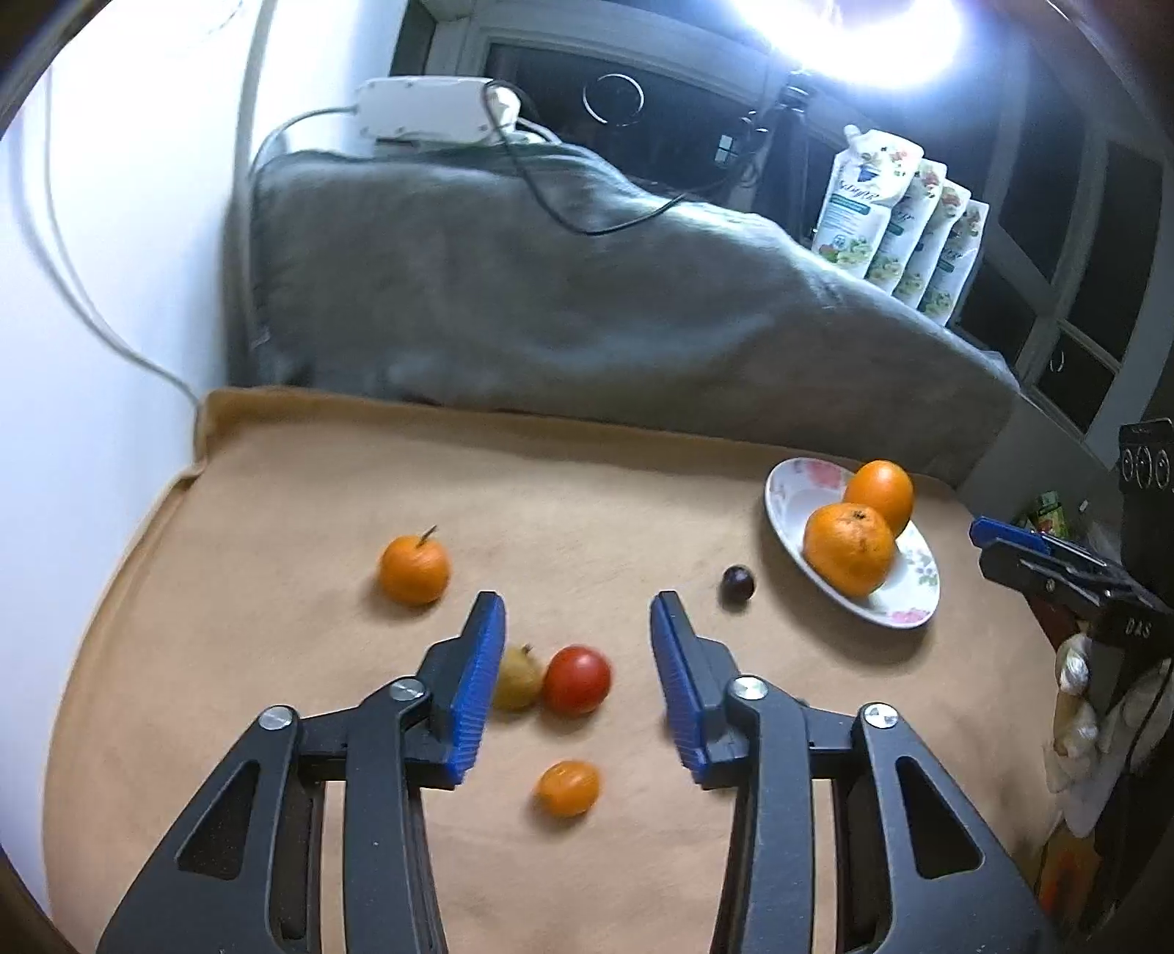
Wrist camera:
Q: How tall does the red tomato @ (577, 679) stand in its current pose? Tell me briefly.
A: It stands 21 mm high.
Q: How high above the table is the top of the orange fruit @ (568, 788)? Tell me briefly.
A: It reaches 19 mm.
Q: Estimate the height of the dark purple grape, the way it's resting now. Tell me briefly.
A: I'd say 15 mm.
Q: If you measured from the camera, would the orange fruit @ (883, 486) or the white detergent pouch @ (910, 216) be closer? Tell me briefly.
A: The orange fruit sits closer.
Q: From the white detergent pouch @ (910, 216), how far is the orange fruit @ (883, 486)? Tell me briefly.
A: They're about 410 mm apart.
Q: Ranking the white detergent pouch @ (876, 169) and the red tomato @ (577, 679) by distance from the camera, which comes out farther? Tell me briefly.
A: That's the white detergent pouch.
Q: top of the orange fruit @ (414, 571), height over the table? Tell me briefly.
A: It reaches 25 mm.
